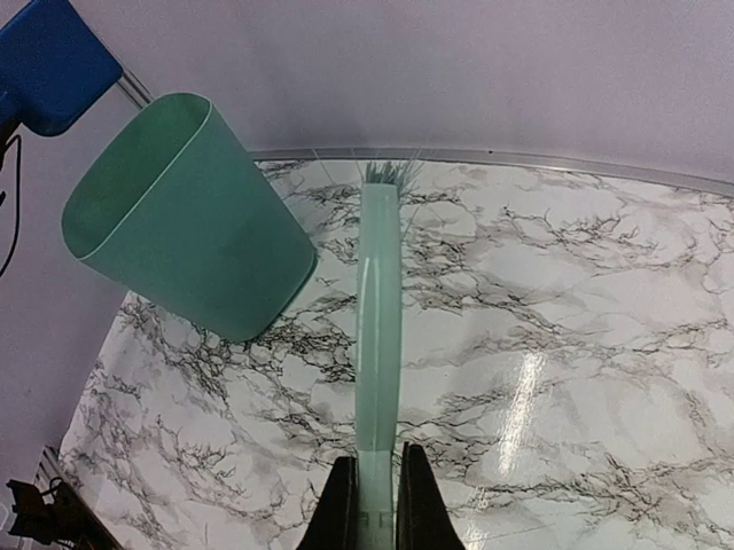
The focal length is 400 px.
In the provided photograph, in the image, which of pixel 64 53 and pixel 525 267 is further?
pixel 525 267

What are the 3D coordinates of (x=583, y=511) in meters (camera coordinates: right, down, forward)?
(0.208, 0.221, 0.277)

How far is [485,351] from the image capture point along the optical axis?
0.393 m

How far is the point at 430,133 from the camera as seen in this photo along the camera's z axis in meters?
0.553

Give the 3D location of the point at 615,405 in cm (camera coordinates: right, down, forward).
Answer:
(25.0, 12.9, 31.3)

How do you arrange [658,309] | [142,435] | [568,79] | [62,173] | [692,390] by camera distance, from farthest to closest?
[62,173]
[142,435]
[568,79]
[658,309]
[692,390]

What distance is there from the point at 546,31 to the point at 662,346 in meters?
0.351

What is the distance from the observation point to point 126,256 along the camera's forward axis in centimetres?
31.7

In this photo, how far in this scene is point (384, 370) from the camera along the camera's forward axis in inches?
3.21

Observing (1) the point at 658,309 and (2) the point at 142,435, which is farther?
(2) the point at 142,435

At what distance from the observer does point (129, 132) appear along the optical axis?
43.4cm

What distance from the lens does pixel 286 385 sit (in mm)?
461

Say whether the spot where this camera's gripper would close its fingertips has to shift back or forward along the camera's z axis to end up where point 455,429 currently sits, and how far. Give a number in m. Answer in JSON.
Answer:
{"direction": "forward", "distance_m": 0.272}

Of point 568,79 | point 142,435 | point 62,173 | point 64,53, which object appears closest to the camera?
point 64,53

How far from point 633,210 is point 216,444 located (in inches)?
23.61

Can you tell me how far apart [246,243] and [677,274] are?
18.99 inches

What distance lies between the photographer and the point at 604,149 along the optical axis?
1.429 ft

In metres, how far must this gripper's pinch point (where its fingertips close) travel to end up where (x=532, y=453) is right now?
0.309

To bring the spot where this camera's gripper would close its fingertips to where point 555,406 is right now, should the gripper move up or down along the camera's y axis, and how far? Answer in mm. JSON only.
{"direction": "down", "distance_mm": 79}

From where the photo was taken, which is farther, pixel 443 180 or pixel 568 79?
pixel 443 180

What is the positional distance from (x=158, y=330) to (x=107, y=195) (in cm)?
25.4

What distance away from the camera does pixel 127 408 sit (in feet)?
1.788

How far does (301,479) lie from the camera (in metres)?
0.396

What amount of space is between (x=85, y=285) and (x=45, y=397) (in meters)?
0.248

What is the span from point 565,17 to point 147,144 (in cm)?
52.3

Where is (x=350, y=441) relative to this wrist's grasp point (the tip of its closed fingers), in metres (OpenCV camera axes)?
(-0.009, 0.130, 0.305)

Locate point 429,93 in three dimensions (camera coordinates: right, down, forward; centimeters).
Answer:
(9.6, -23.7, 48.3)
